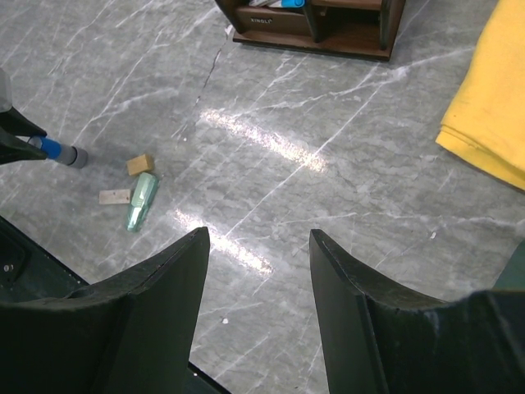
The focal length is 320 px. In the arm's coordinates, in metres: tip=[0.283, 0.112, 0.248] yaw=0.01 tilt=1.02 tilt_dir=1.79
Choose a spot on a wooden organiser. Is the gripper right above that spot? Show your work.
Wooden organiser: pixel (347, 28)
Spot straight below the gripper: (330, 233)
Error right in the image ≈ 0.027 m
Error up in the image ≈ 0.234 m
Image right, in the arm's axes = (cos(yaw), sin(yaw)) = (cos(0.01), sin(0.01)) = (1.000, 0.010)
Image up, in the arm's axes = (-sin(yaw), cos(yaw)) = (-0.010, 1.000)
Move = error right * image right + error up * image up = 0.027 * (1.000, 0.010) + 0.234 * (-0.010, 1.000) = (0.025, 0.234) m
Target = tip + move = (0.283, 0.112) + (0.025, 0.234) = (0.308, 0.346) m
Distance to move = sqrt(0.025^2 + 0.234^2) = 0.235 m
Lined up (within 0.02 m)? 0.235 >= 0.02, so no
